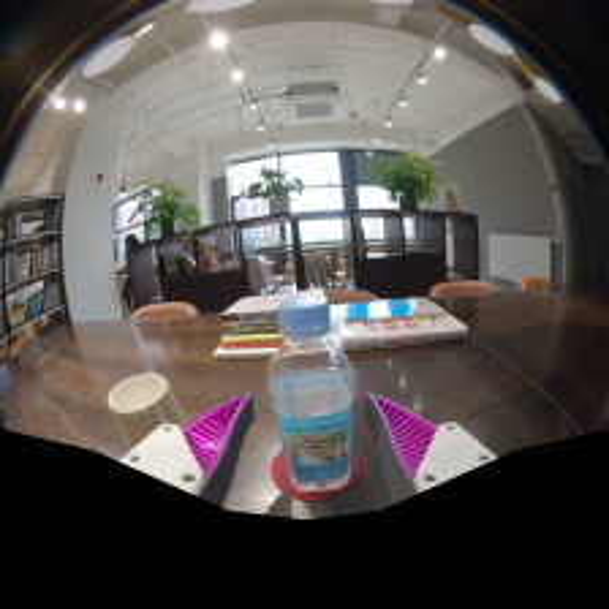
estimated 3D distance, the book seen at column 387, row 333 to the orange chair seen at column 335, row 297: 17.1 inches
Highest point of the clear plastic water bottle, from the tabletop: 6.8 inches
